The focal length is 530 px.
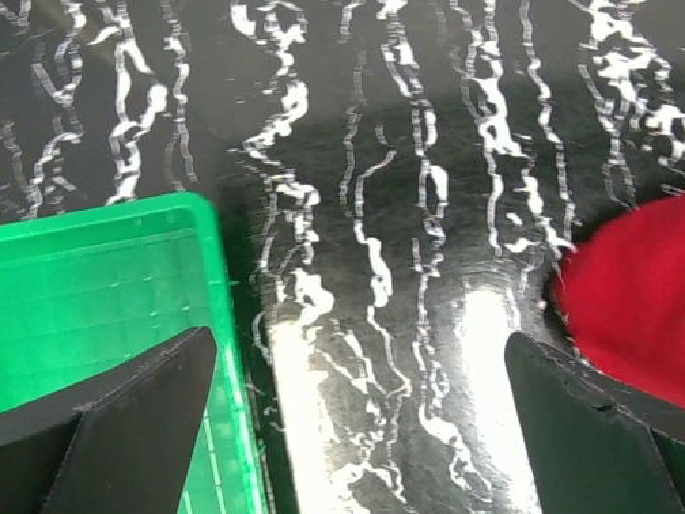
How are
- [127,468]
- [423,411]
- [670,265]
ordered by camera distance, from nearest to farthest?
[127,468]
[670,265]
[423,411]

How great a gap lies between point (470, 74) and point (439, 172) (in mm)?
79

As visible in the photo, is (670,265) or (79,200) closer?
(670,265)

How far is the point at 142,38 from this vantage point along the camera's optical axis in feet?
1.380

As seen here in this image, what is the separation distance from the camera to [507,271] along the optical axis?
0.399m

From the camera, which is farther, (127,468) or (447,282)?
(447,282)

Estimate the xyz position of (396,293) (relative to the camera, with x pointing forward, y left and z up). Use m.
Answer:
(0.403, -0.041, -0.028)

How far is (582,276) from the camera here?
0.364 meters

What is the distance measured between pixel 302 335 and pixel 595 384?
0.316m

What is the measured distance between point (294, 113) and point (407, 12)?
0.116 m

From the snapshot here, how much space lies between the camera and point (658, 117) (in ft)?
1.304

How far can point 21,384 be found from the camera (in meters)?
0.412

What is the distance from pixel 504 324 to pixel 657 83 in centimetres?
21.9

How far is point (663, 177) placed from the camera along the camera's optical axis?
39.5 cm

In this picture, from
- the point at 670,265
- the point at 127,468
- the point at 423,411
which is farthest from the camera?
the point at 423,411

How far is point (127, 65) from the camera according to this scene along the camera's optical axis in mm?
420

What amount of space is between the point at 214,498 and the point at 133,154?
0.272 m

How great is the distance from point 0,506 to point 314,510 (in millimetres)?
373

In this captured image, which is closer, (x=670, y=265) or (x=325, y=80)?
(x=670, y=265)

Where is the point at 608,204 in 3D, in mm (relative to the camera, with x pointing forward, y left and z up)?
(397, -204, 40)

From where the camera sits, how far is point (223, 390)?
40.6 cm

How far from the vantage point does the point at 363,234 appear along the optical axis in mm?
406

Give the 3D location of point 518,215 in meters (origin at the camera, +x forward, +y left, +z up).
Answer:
(0.400, -0.135, 0.032)
